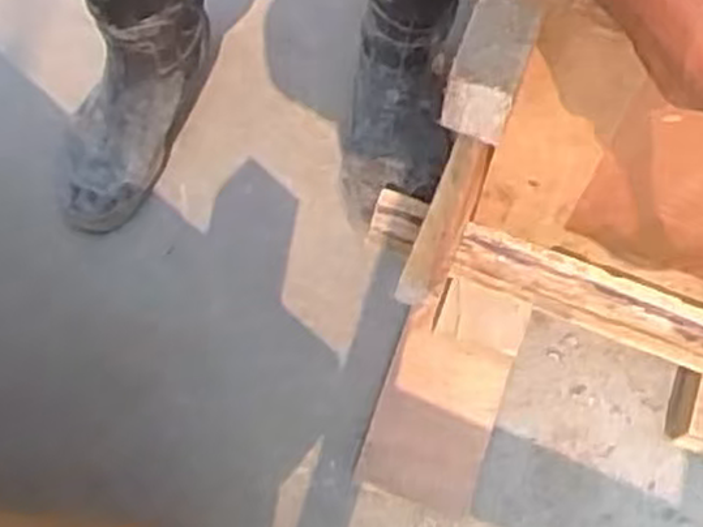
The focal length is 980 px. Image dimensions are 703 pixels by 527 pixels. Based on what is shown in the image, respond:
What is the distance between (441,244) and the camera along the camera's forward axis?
75.4 centimetres

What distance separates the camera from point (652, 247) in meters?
0.854

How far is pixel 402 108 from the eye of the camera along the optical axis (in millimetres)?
906

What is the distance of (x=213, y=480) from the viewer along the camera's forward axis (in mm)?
888

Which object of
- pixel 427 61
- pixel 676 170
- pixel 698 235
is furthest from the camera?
pixel 427 61

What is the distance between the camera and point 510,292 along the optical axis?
0.836 m

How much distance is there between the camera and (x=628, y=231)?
0.847 metres

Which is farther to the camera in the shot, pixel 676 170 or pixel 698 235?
pixel 698 235

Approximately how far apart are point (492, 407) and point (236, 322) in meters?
0.255

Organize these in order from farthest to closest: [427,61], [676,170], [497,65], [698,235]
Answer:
[427,61]
[698,235]
[676,170]
[497,65]

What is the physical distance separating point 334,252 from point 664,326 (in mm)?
316

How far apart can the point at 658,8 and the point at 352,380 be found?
611 mm

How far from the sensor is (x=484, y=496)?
0.863 meters

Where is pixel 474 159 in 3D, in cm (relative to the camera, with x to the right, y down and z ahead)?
(9.9, -8.4, 78.1)

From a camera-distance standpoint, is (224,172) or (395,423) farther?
(224,172)

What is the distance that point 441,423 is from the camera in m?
0.876

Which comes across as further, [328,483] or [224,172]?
[224,172]

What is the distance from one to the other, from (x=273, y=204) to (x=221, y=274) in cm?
8.5

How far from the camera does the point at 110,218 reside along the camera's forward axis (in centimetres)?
93.9

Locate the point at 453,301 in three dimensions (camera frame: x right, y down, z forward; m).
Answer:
(0.089, 0.033, 0.851)

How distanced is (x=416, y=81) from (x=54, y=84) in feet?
1.278

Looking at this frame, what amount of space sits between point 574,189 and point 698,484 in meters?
0.326

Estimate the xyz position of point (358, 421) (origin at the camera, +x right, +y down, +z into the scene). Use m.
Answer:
(0.007, 0.139, 0.878)
